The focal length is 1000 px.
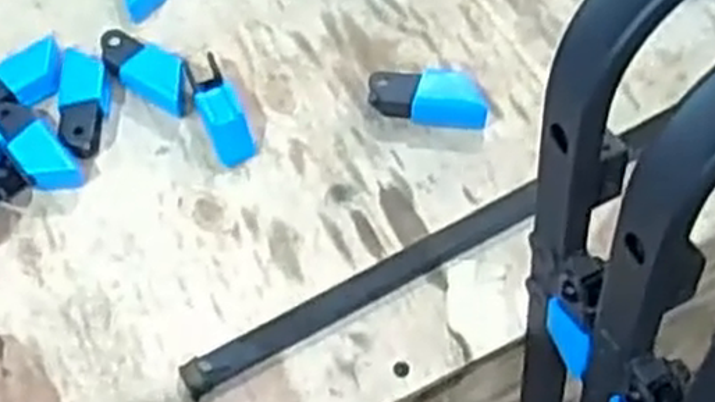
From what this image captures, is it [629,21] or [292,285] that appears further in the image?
[292,285]

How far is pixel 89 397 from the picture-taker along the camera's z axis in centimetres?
64.7

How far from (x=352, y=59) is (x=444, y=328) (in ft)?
0.778

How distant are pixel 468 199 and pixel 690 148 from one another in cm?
31.3

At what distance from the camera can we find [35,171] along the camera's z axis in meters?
0.707

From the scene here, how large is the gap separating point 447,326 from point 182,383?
179 millimetres

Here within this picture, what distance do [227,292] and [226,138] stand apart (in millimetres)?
116

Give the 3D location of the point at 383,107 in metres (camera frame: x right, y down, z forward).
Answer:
(0.019, -0.070, 0.754)

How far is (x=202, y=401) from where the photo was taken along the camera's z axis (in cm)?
65.0

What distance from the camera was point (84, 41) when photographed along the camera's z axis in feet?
2.600

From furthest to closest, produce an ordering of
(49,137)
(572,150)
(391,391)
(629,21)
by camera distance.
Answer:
(49,137)
(391,391)
(572,150)
(629,21)

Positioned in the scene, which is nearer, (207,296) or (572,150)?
(572,150)

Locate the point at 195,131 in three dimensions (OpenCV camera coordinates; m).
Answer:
(-0.123, -0.053, 0.748)

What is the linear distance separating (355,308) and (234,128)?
16.0 centimetres

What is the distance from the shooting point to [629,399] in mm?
526

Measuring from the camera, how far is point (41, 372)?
25.90 inches

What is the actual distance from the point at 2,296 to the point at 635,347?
1.393 ft

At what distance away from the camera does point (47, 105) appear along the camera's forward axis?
2.441 feet

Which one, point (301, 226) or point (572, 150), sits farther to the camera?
point (301, 226)

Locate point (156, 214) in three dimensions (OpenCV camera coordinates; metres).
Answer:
(-0.146, 0.010, 0.717)

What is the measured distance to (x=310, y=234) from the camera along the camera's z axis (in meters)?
0.707

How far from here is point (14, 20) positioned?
805mm

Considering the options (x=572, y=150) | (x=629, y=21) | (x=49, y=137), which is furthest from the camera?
(x=49, y=137)
